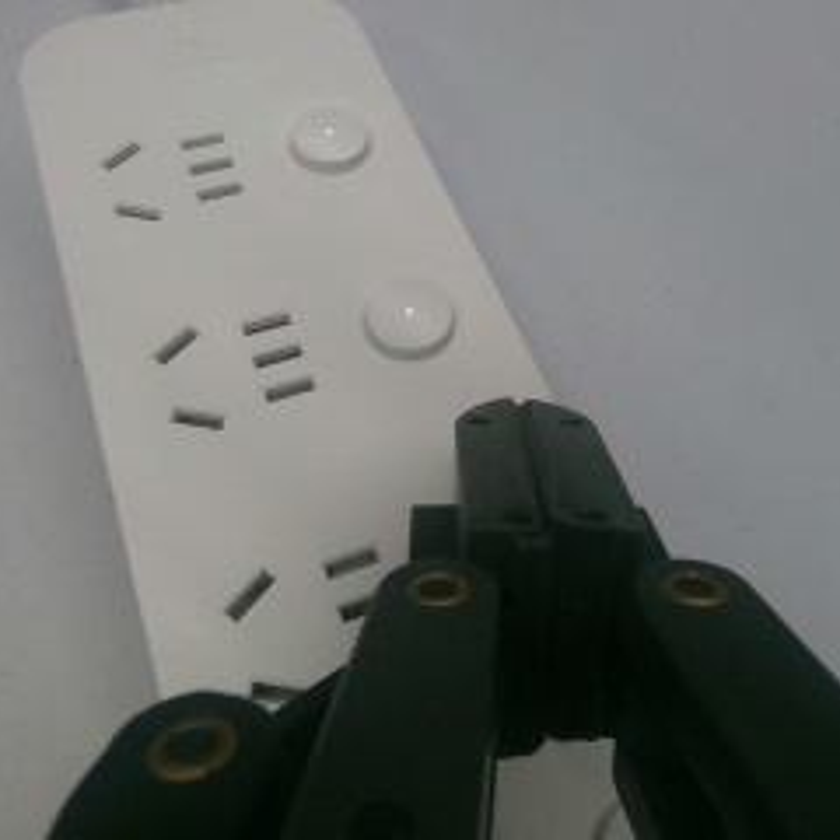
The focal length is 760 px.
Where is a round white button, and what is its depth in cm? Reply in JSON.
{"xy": [411, 309], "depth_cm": 12.3}
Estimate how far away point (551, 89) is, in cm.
20.0
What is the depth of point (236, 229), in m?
0.129
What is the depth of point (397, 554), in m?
0.104
